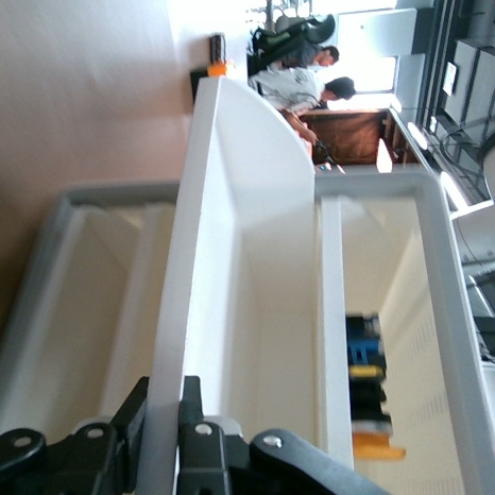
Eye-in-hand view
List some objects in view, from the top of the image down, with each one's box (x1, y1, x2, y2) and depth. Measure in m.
yellow plastic object: [349, 365, 385, 378], 0.229 m
yellow plastic object: [353, 432, 406, 461], 0.217 m

